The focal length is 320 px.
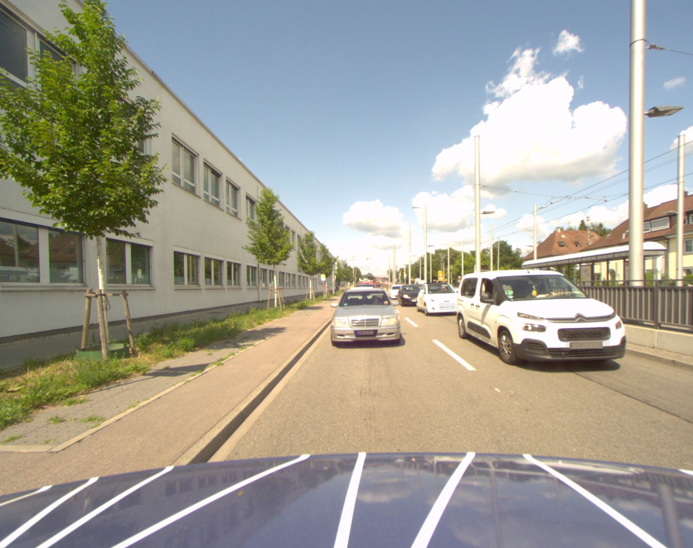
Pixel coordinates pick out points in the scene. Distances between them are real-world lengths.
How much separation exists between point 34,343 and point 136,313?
368 cm

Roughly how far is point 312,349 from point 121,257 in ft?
32.7

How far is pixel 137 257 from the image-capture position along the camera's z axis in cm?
1360

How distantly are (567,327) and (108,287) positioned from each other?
13.1 m

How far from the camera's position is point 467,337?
7.78m

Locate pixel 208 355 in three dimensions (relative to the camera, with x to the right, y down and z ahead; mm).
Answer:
(-3032, 1812, 7201)

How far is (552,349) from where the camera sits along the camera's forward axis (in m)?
4.78

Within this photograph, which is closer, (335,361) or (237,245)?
(335,361)

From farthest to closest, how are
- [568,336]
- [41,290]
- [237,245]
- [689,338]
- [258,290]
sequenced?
[258,290] > [237,245] > [41,290] > [689,338] > [568,336]

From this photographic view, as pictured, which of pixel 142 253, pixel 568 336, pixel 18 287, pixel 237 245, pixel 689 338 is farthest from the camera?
pixel 237 245

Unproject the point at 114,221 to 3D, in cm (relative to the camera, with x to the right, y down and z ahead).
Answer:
(-386, -86, 566)

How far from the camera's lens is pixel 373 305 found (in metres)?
9.69

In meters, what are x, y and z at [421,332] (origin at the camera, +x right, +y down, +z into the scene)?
(2.53, 1.94, 10.47)

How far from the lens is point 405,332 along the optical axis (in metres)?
10.7

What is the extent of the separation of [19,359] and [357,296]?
753cm

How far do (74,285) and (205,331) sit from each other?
427 cm

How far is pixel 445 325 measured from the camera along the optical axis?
466 inches

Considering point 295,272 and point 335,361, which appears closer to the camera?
point 335,361

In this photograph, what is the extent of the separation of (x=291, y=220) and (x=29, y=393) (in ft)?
111

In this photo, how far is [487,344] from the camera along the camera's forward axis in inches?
255

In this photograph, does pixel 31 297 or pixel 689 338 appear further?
pixel 31 297

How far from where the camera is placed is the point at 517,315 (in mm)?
5436

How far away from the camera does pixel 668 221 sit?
3284cm
